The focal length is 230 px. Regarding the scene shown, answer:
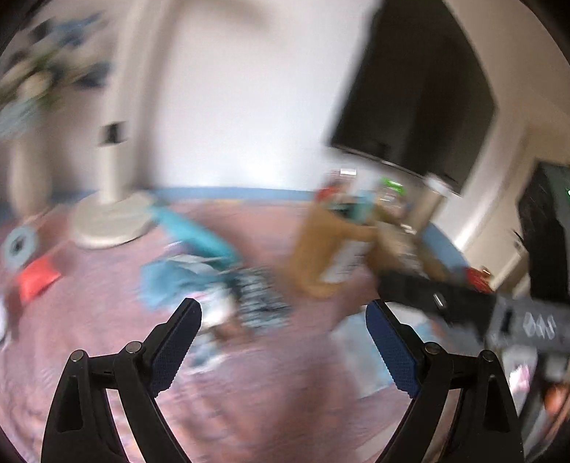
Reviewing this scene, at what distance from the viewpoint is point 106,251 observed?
0.227 metres

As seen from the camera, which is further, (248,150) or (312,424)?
(248,150)

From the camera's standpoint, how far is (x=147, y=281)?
0.614 ft

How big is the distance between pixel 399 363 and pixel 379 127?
47.3cm

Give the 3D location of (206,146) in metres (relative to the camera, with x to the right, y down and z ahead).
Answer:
(-0.154, -0.169, 0.401)

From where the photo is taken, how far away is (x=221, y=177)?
18.23 inches

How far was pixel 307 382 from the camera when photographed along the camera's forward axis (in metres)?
0.191

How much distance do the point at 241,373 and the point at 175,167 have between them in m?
0.385

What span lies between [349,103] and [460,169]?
0.715m

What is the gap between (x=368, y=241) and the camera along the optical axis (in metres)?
0.245

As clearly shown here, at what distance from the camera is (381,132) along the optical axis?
1.406 feet

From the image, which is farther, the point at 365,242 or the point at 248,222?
the point at 248,222

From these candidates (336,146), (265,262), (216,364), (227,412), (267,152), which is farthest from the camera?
(267,152)

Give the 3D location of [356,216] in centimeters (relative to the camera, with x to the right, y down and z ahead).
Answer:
(7.5, -1.6, 22.8)

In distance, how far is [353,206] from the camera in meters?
0.226

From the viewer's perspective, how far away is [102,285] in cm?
19.2

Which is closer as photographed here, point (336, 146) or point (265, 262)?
point (265, 262)

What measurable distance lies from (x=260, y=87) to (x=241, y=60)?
0.070 metres

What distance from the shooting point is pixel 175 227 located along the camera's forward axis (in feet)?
0.760

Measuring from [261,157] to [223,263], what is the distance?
1.015 ft

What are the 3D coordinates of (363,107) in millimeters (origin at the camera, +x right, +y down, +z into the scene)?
(153, -243, 372)

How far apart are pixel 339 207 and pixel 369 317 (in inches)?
5.96

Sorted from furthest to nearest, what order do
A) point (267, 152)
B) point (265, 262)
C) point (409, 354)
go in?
point (267, 152) → point (265, 262) → point (409, 354)
